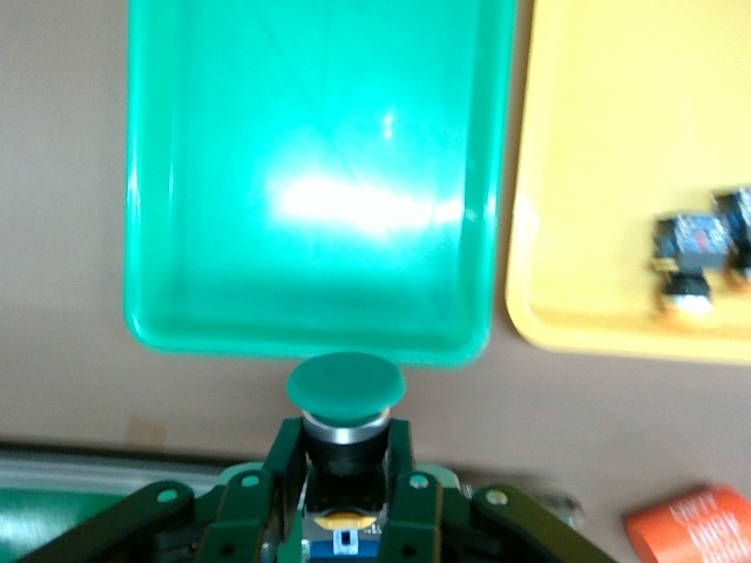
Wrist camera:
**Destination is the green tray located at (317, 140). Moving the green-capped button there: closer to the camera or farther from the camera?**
farther

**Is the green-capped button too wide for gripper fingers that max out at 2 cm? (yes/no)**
yes

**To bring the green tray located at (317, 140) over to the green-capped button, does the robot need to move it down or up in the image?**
down

